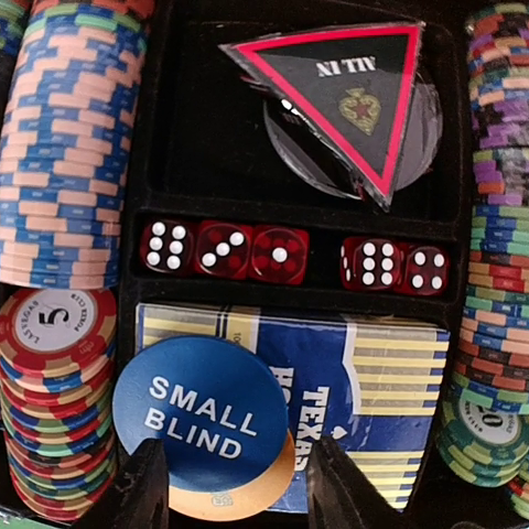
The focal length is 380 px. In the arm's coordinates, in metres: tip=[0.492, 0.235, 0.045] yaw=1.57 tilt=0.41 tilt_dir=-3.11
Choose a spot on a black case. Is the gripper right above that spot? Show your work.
Black case: pixel (206, 162)
Where the gripper would land: (237, 454)
Gap right in the picture ≈ -0.009 m
Gap up in the picture ≈ 0.084 m
Picture right, in the arm's axes = (cos(yaw), sin(yaw)) = (cos(1.57), sin(1.57)) = (0.001, 1.000)
Picture up, in the arm's axes = (-sin(yaw), cos(yaw)) = (-1.000, 0.001)
Move = gap right · picture right + gap up · picture up = -0.009 · (0.001, 1.000) + 0.084 · (-1.000, 0.001) = (-0.084, -0.009) m
New position = tip + move = (0.492, 0.235) + (-0.084, -0.009) = (0.408, 0.226) m
Length of the move = √((-0.084)² + (-0.009)²) = 0.084 m
Lined up (within 0.02 m)? 0.084 ≥ 0.02, so no
